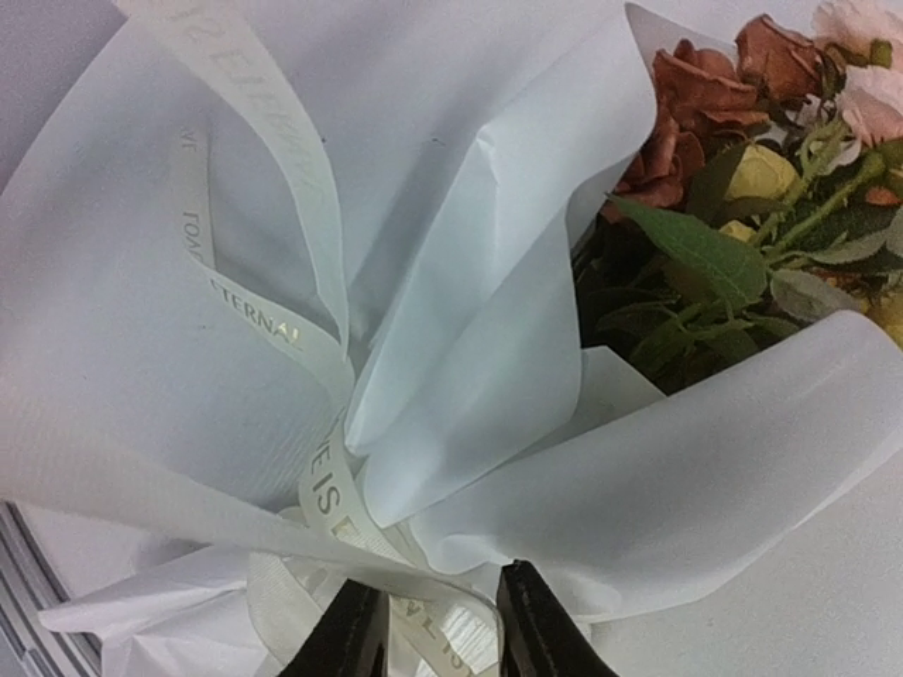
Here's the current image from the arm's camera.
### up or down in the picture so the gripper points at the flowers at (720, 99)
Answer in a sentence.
The answer is up.

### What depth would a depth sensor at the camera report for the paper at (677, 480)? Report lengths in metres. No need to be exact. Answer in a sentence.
I'd say 0.09m.

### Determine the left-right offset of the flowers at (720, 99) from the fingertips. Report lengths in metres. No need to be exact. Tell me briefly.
For the flowers at (720, 99): 0.10m right.

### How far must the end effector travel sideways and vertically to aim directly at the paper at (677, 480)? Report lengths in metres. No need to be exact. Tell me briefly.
0.05m right and 0.02m up.

